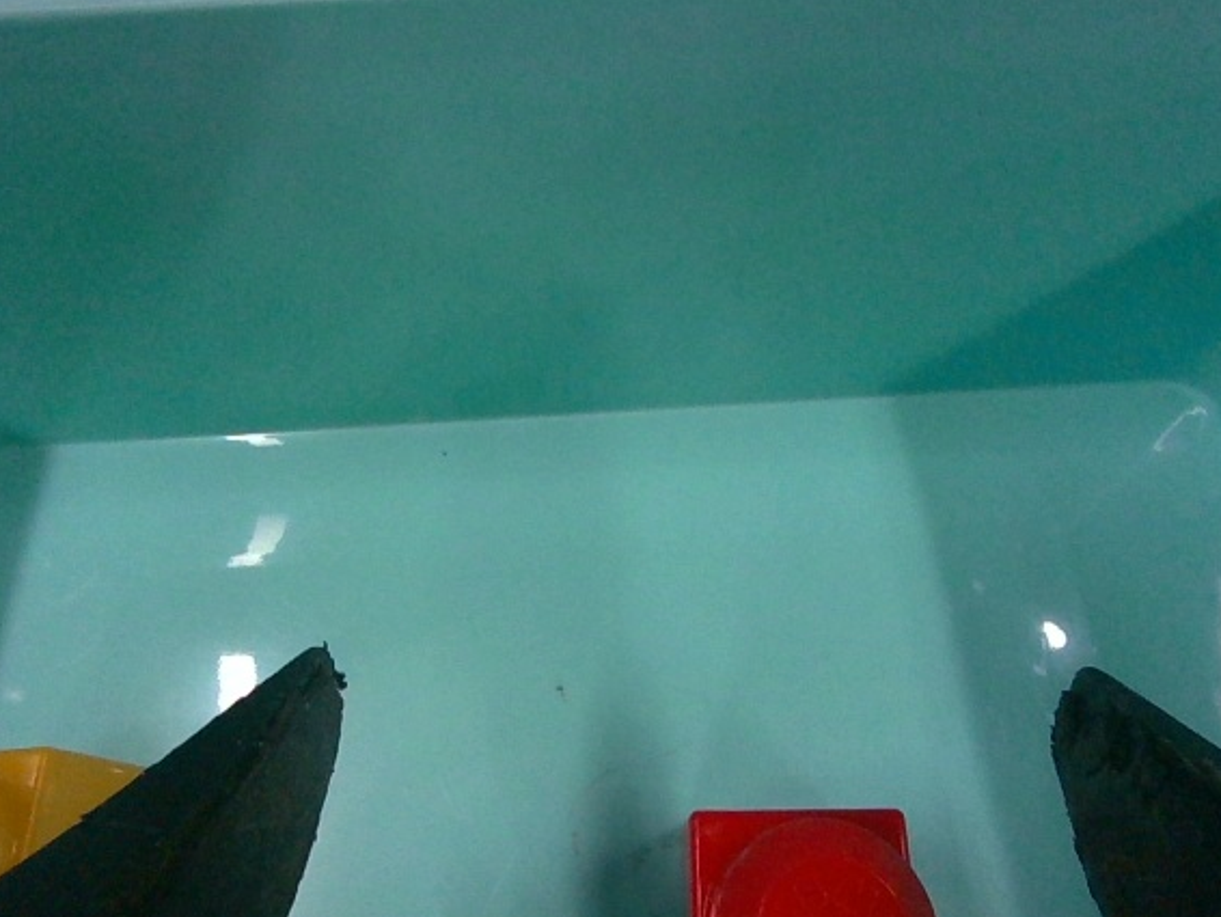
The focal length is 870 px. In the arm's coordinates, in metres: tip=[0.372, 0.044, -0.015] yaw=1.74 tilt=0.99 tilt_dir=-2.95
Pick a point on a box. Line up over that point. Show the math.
Box: pixel (566, 272)
Going straight down, the gripper lands at: (684, 772)
Error right in the picture ~ -0.020 m
Error up in the picture ~ 0.077 m
Picture right, in the arm's axes = (cos(yaw), sin(yaw)) = (cos(1.74), sin(1.74)) = (-0.168, 0.986)
Picture up, in the arm's axes = (-sin(yaw), cos(yaw)) = (-0.986, -0.168)
Move = error right * picture right + error up * picture up = -0.020 * (-0.168, 0.986) + 0.077 * (-0.986, -0.168) = (-0.073, -0.033) m
Goal = tip + move = (0.372, 0.044) + (-0.073, -0.033) = (0.299, 0.011) m
Distance to move = sqrt((-0.073)**2 + (-0.033)**2) = 0.080 m
Lined up before moving (within 0.02 m)? 0.080 >= 0.02, so no
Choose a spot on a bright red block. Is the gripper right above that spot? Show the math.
Bright red block: pixel (812, 902)
Going straight down, the gripper lands at: (684, 772)
Error right in the picture ~ 0.012 m
Error up in the picture ~ -0.022 m
Picture right, in the arm's axes = (cos(yaw), sin(yaw)) = (cos(1.74), sin(1.74)) = (-0.168, 0.986)
Picture up, in the arm's axes = (-sin(yaw), cos(yaw)) = (-0.986, -0.168)
Move = error right * picture right + error up * picture up = 0.012 * (-0.168, 0.986) + (-0.022) * (-0.986, -0.168) = (0.020, 0.016) m
Goal = tip + move = (0.372, 0.044) + (0.020, 0.016) = (0.392, 0.060) m
Distance to move = sqrt(0.020**2 + 0.016**2) = 0.026 m
Lined up (within 0.02 m)? 0.026 >= 0.02, so no
